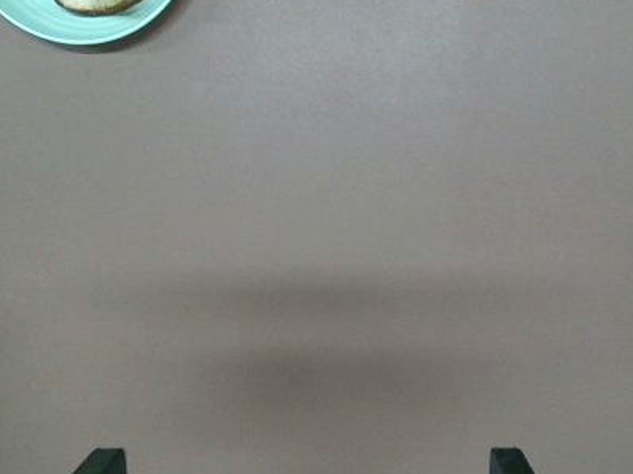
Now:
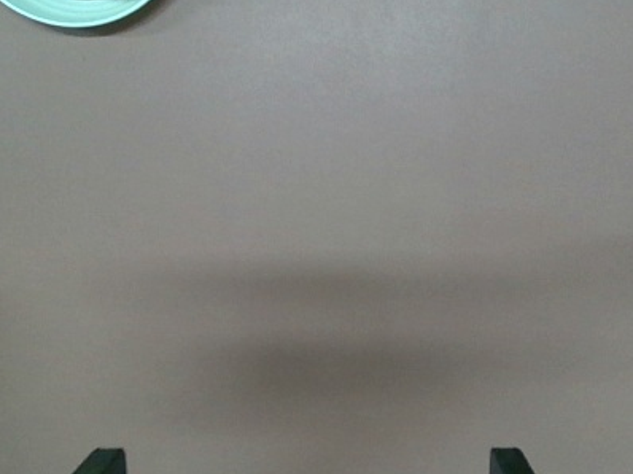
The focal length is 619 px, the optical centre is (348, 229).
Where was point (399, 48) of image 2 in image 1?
[400, 66]
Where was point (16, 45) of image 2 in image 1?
[21, 61]
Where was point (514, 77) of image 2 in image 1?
[513, 95]
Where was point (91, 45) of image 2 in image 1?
[95, 62]
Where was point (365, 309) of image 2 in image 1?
[365, 324]
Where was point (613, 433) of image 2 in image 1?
[613, 449]
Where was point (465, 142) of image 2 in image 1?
[465, 159]
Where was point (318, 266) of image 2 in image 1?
[319, 281]
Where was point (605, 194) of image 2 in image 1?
[603, 211]
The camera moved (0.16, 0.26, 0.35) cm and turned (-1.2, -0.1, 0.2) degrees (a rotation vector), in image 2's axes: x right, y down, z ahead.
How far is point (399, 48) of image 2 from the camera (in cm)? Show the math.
Same point in image 1: (400, 66)
Lens distortion: small
Without the rotation = (400, 66) rotated by (1.2, 0.1, -0.2) degrees = (401, 52)
Disparity in y = 52 - 48 = 4 px, too small to triangulate
Estimated depth ≈ 52.3 cm
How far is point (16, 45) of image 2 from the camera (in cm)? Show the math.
Same point in image 1: (21, 61)
Lens distortion: small
Without the rotation = (21, 61) rotated by (1.2, 0.1, -0.2) degrees = (20, 48)
Disparity in x = 20 - 16 = 4 px, too small to triangulate
Estimated depth ≈ 52.7 cm
